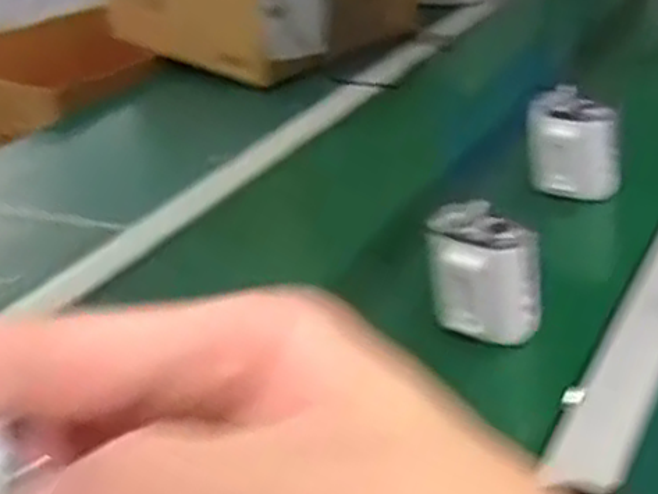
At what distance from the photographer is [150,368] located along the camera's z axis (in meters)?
0.189

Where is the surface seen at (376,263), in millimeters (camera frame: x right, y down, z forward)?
(50, 16, 992)

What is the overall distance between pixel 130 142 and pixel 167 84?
0.289 ft

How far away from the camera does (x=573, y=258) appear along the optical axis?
83.7 centimetres

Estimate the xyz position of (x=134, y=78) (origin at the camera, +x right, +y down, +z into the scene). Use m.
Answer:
(-0.240, -0.211, 1.226)

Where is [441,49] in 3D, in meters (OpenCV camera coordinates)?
(0.150, -0.263, 1.258)

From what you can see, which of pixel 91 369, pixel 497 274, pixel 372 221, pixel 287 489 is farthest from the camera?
pixel 372 221

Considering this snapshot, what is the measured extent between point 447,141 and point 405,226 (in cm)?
14.4

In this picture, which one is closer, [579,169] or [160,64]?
[579,169]

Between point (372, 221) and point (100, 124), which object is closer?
point (372, 221)

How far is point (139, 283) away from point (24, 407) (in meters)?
0.682

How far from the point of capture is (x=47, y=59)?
135.1 cm

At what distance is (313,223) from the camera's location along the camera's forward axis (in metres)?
0.968

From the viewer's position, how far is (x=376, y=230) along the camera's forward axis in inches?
39.10

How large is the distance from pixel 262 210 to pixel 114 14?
0.536 metres

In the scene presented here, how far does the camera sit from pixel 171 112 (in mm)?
1239

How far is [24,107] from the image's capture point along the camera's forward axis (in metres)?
1.198

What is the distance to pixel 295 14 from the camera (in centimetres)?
113.2

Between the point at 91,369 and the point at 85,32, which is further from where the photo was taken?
the point at 85,32

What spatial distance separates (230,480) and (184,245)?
2.467 ft

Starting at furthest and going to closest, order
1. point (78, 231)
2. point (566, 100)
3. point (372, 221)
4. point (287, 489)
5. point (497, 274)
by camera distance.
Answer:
point (372, 221) > point (78, 231) > point (566, 100) > point (497, 274) > point (287, 489)

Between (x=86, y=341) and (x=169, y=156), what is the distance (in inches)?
42.03

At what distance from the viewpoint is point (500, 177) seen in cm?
92.1
